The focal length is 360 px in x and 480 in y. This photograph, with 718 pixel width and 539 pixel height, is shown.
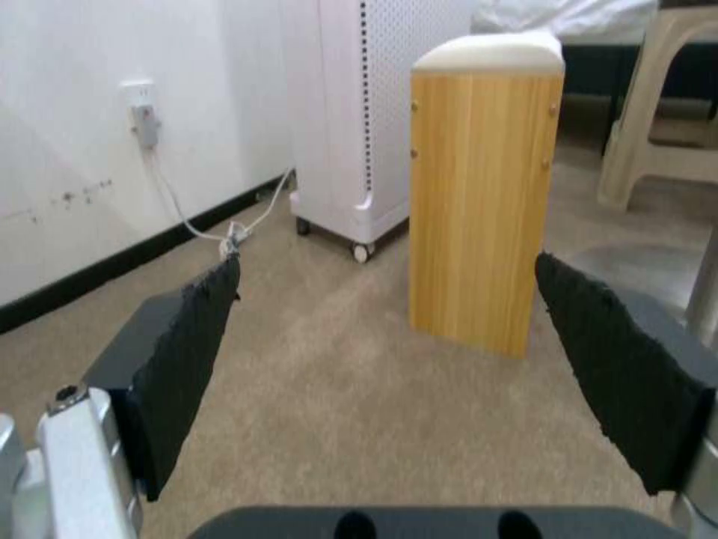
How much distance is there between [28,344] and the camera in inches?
32.94

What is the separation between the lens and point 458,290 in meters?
0.716

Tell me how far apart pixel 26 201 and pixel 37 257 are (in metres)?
0.110

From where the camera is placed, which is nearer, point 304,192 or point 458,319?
point 458,319

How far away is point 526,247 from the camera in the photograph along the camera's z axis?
629 mm

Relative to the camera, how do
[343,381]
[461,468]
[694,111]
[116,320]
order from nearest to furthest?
1. [461,468]
2. [343,381]
3. [116,320]
4. [694,111]

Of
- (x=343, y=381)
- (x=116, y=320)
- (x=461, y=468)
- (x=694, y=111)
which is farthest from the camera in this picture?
(x=694, y=111)

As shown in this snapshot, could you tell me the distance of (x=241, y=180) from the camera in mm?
1316

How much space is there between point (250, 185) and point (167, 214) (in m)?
0.307

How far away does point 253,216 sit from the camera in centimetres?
129.6

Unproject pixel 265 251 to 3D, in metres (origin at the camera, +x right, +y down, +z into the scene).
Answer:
(-0.291, -0.034, 1.104)

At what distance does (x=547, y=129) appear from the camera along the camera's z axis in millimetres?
558

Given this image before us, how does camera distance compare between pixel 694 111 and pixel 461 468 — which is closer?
pixel 461 468

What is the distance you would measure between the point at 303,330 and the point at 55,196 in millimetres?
700

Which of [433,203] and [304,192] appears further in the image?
[304,192]

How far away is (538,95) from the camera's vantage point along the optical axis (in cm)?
54.9

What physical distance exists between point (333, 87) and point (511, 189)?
0.486 metres

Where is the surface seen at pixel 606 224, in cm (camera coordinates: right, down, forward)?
(74.6, -9.5, 109.3)

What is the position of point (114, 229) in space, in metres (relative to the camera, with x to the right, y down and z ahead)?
(-0.710, -0.078, 1.032)

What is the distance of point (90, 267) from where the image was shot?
1.003 metres

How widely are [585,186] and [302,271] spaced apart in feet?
3.458

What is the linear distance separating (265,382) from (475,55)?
58.4cm

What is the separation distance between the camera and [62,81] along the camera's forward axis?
876mm
